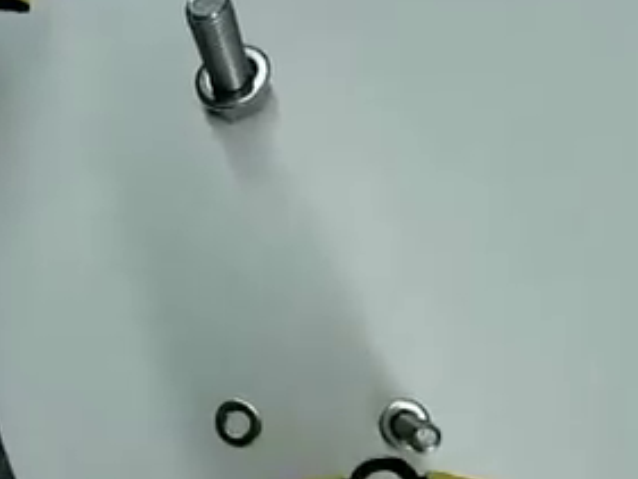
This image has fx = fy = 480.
### Depth of the spare washer located at [237, 423] from the viewer, in metres? Return JSON.
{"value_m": 0.186}

### What's the camera's distance to the small threaded stud located at [407, 425], in metres? Return JSON.
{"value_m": 0.180}

### how far away is the surface at [446, 48] from the camera in this shot
[metres] Return JSON.
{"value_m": 0.238}

### Guess how far the surface at [194, 116] is from the lens. [metres] Return JSON.
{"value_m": 0.234}

